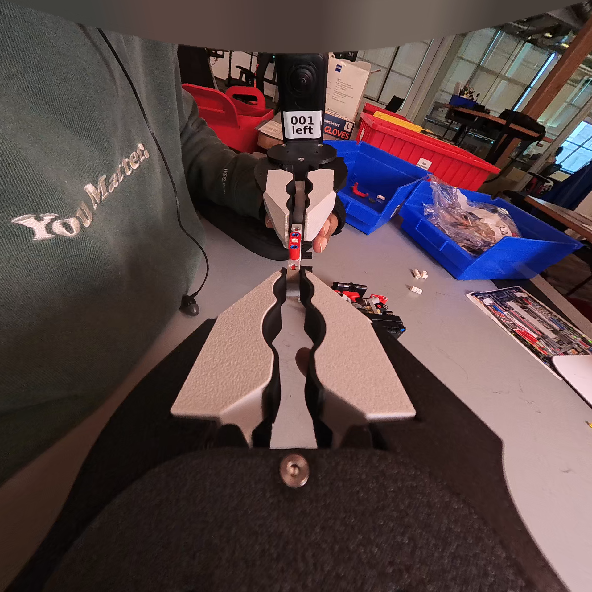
What's the distance to point (539, 228) from the camera position in centimetres?
The depth is 55.7 centimeters.
Point (212, 250) closer than 20 centimeters to the lens? True or false?
False
Is point (432, 313) in front of point (319, 352), as seen from the camera? True or false?
False
Which sits in front relative to the camera, point (526, 313) or point (547, 156)?
Going with point (526, 313).
Compute the depth of point (449, 425) in camera coordinates. Use centimetres.
I'd say 6.1 centimeters.
